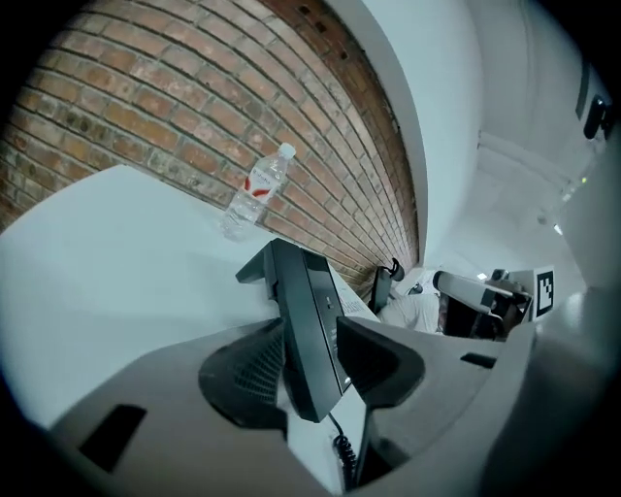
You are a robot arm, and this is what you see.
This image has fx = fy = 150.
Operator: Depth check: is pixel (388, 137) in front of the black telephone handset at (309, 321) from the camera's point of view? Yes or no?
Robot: no
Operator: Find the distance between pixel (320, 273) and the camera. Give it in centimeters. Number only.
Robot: 21.3
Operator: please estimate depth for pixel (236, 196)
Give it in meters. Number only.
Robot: 0.261
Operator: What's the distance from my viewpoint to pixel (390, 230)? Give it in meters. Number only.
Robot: 1.013
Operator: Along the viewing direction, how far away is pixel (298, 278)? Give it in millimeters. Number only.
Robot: 166
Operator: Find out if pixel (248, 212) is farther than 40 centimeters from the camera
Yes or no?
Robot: no
